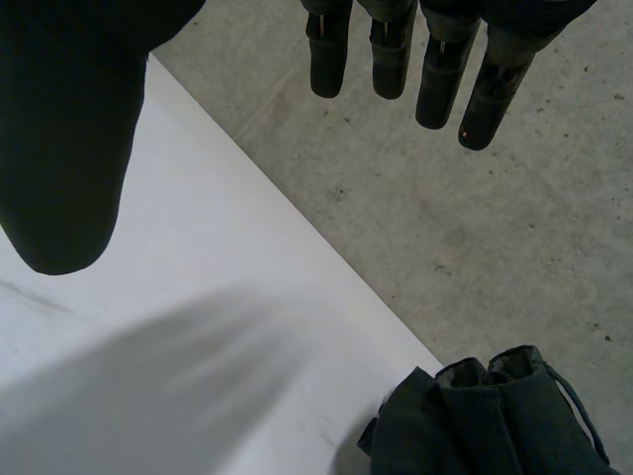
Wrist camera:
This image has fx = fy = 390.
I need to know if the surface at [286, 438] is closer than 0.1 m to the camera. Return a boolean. False
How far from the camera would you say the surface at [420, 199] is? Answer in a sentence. From the viewpoint of this photo, the surface at [420, 199] is 0.623 m away.
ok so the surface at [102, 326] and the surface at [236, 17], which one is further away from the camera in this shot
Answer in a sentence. Of the surface at [102, 326] and the surface at [236, 17], the one sitting further away is the surface at [236, 17].
